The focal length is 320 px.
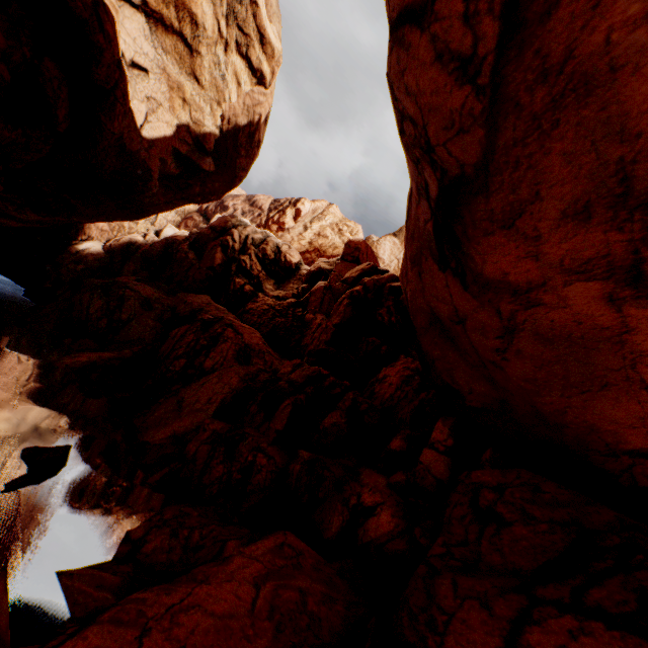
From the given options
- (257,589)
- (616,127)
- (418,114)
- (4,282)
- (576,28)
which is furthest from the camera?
(4,282)

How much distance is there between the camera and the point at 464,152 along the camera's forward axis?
5.22 meters

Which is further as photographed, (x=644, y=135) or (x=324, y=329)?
(x=324, y=329)

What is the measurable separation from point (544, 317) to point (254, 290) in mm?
30198

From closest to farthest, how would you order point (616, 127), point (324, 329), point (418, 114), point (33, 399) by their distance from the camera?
point (616, 127)
point (418, 114)
point (33, 399)
point (324, 329)

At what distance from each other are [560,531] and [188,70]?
72.6 ft

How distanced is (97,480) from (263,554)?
7.80 metres

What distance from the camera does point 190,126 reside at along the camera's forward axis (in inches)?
695

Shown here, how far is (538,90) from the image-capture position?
4.11 meters

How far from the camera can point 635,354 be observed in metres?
5.64

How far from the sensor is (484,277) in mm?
7137

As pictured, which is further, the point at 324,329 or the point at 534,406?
the point at 324,329

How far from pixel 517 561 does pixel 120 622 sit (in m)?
8.48

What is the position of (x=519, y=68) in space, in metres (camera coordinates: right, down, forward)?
(2.47, -3.22, 4.08)

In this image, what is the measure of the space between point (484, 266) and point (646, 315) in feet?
8.73

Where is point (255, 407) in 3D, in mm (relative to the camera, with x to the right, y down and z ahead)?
(-3382, 4133, 16031)

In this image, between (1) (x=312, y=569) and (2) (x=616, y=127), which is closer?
(2) (x=616, y=127)

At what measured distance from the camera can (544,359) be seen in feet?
23.0

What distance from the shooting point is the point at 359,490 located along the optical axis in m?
11.5

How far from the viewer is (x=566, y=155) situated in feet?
14.4

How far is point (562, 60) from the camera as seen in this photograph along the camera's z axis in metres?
3.80

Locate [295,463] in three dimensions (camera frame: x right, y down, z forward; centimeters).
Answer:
(-116, 560, 1303)

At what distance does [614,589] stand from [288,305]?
2672 cm
